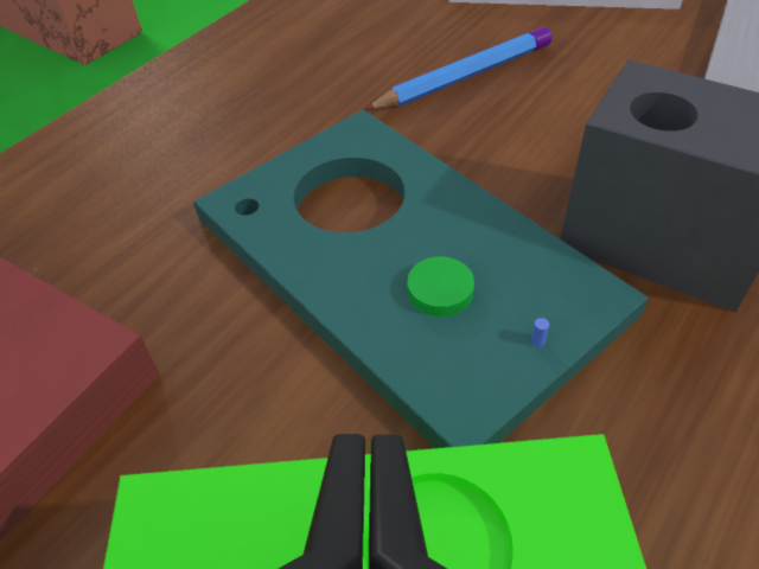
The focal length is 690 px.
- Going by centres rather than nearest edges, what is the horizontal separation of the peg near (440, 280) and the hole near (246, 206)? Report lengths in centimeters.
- Around 10.0 centimetres.
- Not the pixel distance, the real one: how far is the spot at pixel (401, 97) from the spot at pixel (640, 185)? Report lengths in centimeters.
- Around 15.5 centimetres.
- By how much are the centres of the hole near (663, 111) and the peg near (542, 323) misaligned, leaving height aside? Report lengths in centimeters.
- Around 8.2 centimetres.
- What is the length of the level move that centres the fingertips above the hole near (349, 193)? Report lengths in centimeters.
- Around 19.5 centimetres.
